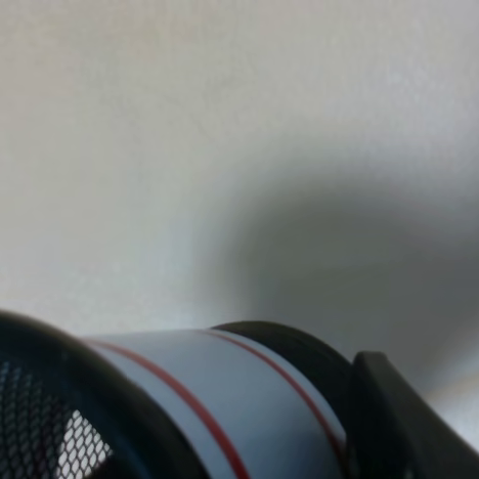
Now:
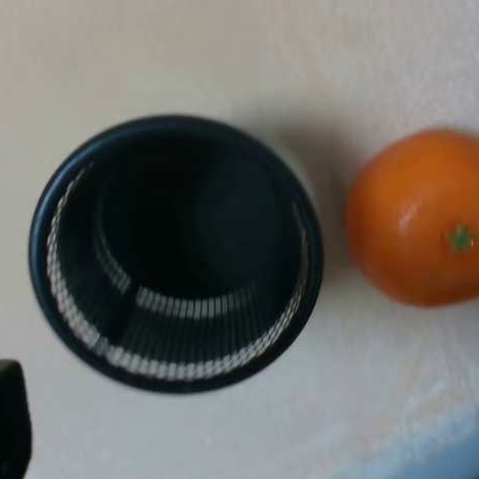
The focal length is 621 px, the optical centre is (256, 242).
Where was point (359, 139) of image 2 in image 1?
out of view
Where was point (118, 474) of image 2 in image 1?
out of view
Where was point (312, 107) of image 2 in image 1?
out of view
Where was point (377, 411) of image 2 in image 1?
out of view
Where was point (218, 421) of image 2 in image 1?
out of view
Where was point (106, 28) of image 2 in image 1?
out of view
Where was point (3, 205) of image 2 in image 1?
out of view
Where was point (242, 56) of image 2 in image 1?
out of view
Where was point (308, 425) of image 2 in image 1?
out of view
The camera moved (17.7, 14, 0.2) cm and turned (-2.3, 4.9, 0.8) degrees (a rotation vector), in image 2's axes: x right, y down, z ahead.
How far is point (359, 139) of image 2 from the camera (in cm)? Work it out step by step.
Same point in image 1: out of view, so can't triangulate
Depth by eye ≈ 27.7 cm
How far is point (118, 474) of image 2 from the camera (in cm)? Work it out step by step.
Same point in image 1: out of view, so can't triangulate
Depth by eye ≈ 30.1 cm
